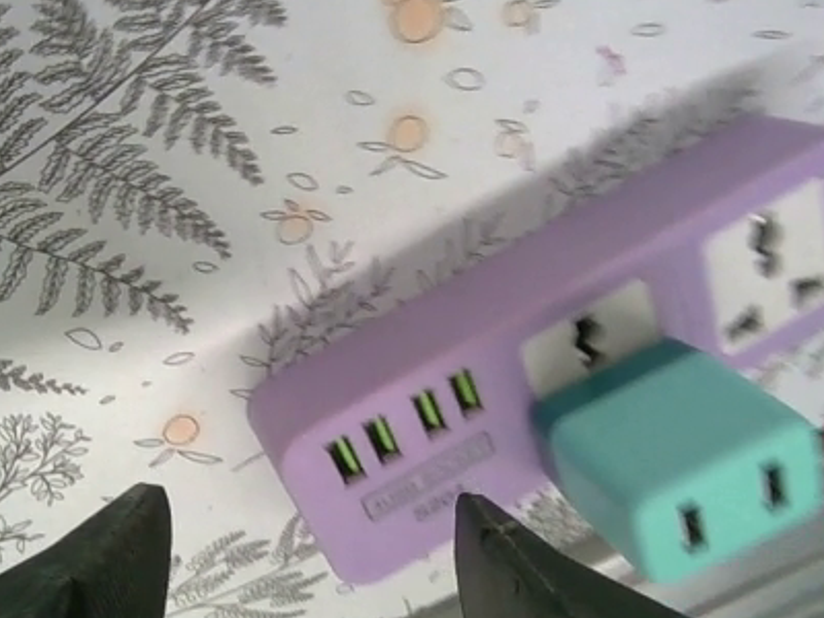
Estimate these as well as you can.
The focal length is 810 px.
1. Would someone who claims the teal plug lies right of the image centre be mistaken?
No
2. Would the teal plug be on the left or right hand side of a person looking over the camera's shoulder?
Right
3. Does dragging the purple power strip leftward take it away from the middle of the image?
No
